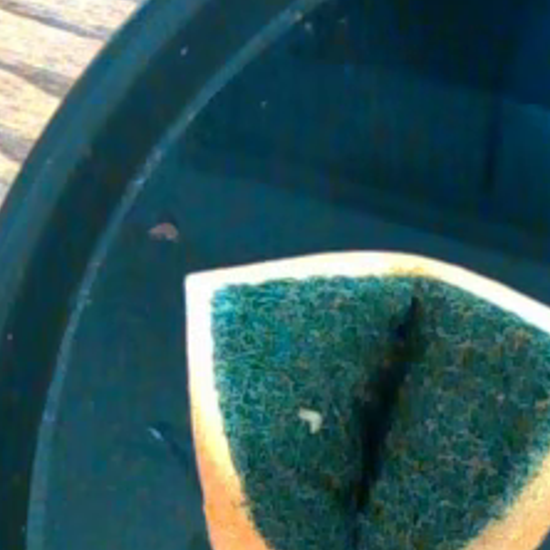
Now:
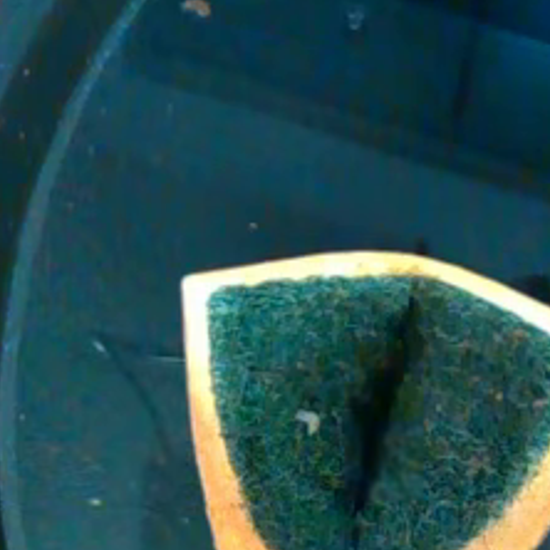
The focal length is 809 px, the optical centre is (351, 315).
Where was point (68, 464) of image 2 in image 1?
out of view
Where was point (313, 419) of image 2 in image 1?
moved
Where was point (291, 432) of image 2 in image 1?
moved
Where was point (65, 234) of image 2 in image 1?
[79, 386]
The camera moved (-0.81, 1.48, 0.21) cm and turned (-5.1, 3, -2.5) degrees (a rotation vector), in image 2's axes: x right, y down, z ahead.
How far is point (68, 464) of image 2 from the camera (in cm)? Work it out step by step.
In image 1: out of view, so can't triangulate
Estimated depth ≈ 17.2 cm
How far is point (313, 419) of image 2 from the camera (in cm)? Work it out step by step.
In image 1: it moved, so can't triangulate
Estimated depth ≈ 9.8 cm
